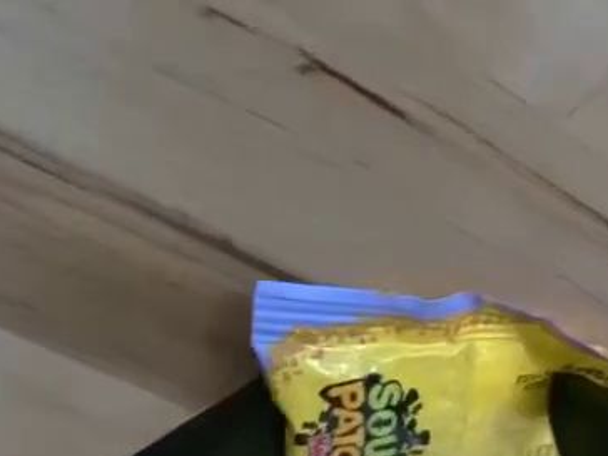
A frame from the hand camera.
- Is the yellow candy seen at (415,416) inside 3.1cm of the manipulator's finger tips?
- Yes
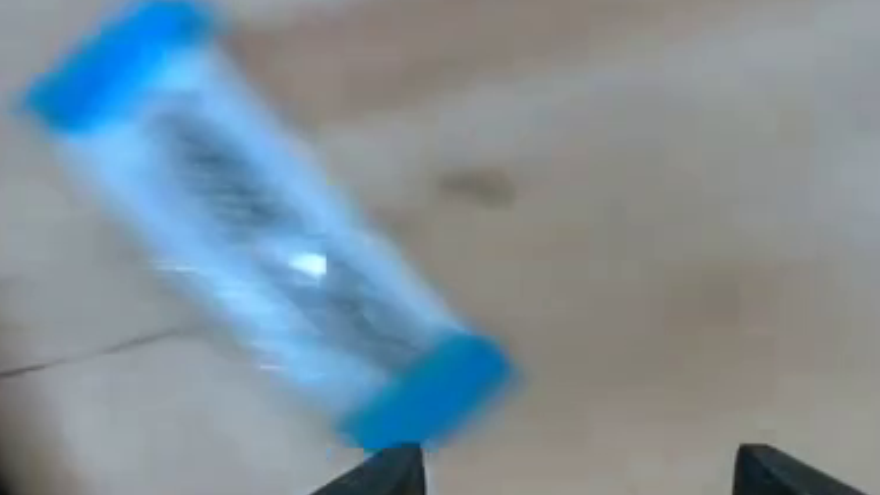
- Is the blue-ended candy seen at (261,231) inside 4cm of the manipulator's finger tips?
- No
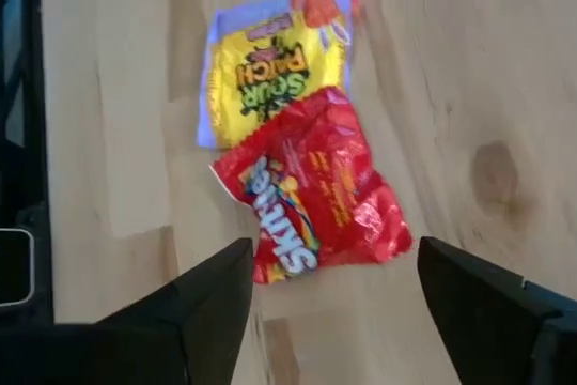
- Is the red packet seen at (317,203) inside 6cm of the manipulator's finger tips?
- Yes
